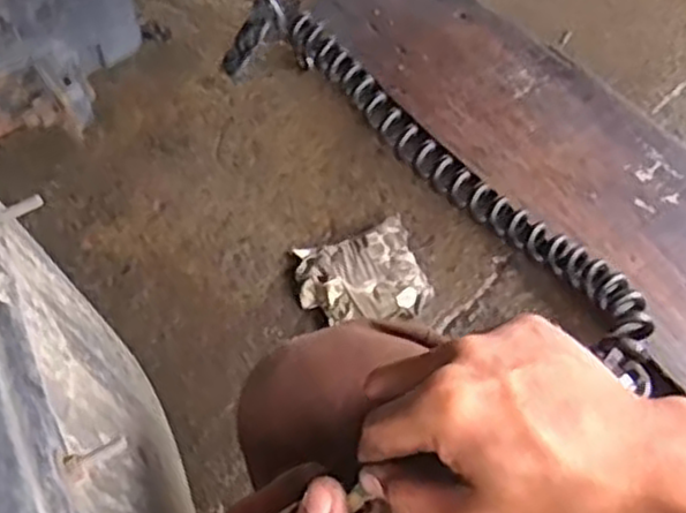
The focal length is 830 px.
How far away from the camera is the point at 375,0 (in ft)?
3.634

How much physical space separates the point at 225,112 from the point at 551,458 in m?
0.812

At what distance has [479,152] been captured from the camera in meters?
0.977

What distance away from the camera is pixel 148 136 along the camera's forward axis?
101.3cm

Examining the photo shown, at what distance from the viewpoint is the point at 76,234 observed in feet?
3.014

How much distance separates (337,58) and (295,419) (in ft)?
0.842

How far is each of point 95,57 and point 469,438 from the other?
22.8cm

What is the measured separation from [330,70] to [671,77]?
781mm

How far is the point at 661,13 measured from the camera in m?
1.255

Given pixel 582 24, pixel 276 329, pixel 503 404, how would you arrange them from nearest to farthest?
pixel 503 404
pixel 276 329
pixel 582 24

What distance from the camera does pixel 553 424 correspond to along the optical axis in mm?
318

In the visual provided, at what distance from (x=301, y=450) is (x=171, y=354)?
46.3 centimetres

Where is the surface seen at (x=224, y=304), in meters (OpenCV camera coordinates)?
(-0.128, 0.052, 0.889)

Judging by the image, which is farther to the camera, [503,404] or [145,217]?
[145,217]

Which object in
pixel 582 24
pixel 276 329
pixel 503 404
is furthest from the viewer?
pixel 582 24

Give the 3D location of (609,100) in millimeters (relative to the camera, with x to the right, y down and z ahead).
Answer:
(335, -197, 1045)

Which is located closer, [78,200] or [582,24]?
[78,200]

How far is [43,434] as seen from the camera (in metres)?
0.320

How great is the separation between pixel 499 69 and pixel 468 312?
34.8 centimetres

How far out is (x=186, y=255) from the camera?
0.918 metres

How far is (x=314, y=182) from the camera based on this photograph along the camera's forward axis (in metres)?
1.001

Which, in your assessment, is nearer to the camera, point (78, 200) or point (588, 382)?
point (588, 382)

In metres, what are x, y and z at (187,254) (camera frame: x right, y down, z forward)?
(-0.174, -0.003, 0.919)
